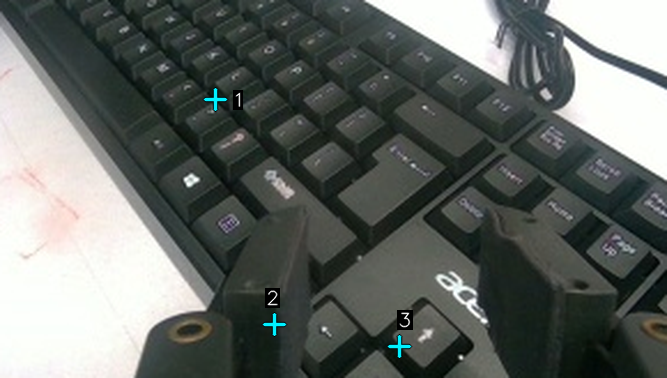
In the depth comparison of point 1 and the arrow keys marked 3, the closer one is the arrow keys marked 3.
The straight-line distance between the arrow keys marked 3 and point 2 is 6.7 cm.
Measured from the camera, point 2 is 7.1 cm away.
